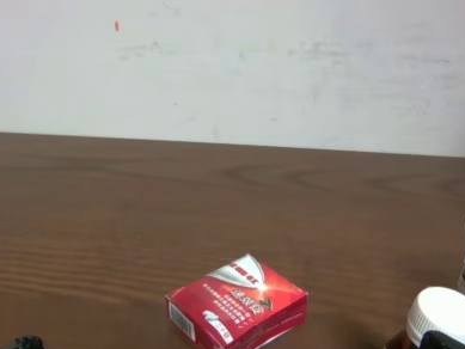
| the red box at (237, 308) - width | 8.5 cm |
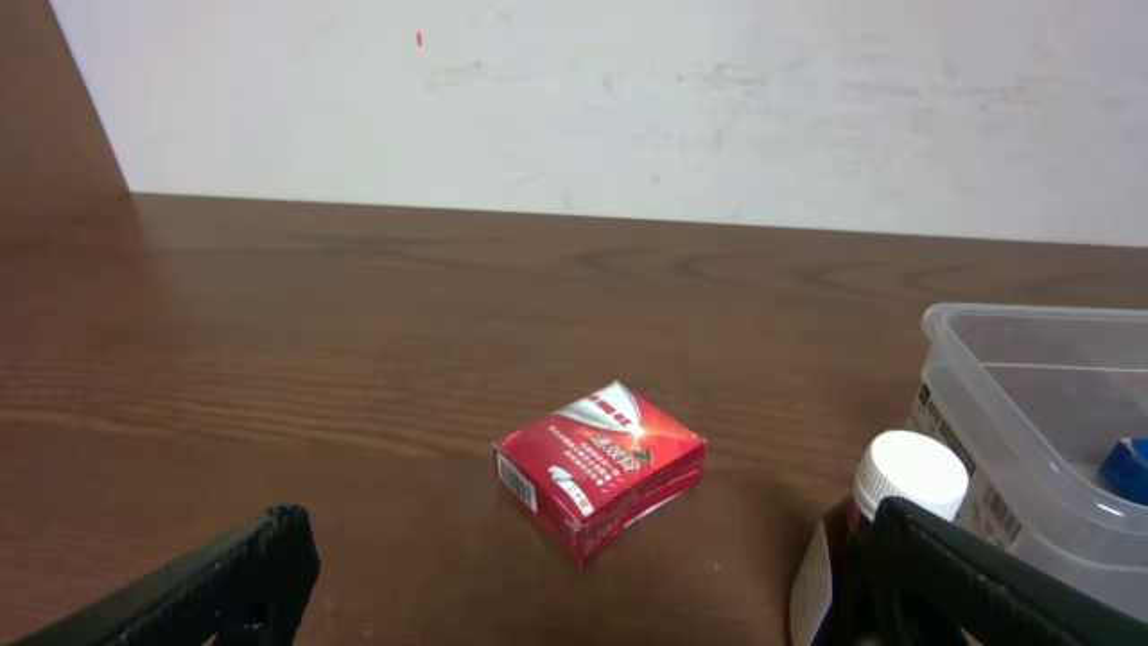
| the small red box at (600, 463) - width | 8.5 cm |
